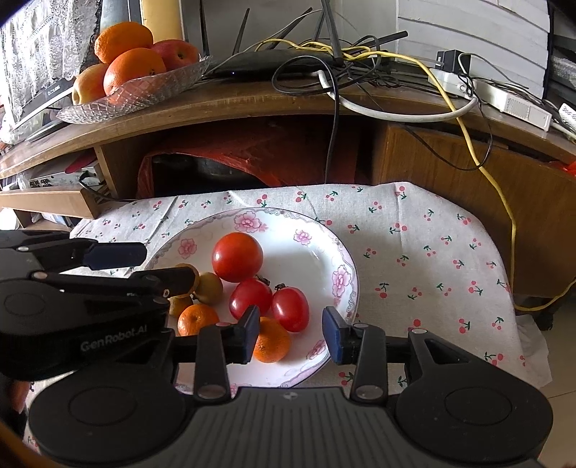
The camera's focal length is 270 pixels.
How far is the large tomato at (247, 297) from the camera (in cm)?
20.2
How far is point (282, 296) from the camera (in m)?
0.194
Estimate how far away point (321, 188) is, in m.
0.296
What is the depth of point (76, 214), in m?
0.350
